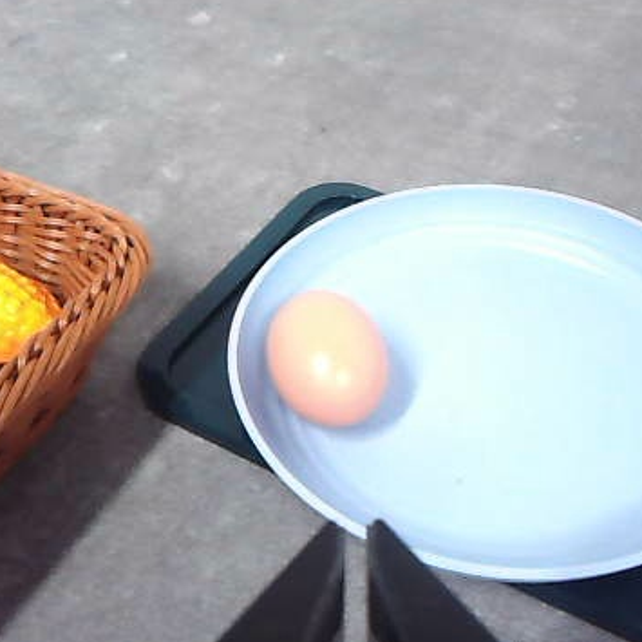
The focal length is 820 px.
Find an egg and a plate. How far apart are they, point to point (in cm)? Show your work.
Egg: pixel (326, 351), depth ≈ 28.2 cm
Plate: pixel (575, 418), depth ≈ 30.7 cm
Gap in the image plane ≈ 9.6 cm
Depth gap = 30.7 − 28.2 = 2.5 cm
Total distance = √(gap in the image plane² + depth gap²) = √(9.6² + 2.5²) = 9.9 cm
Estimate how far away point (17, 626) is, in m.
0.263
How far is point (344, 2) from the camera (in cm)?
56.6
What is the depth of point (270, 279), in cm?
33.0
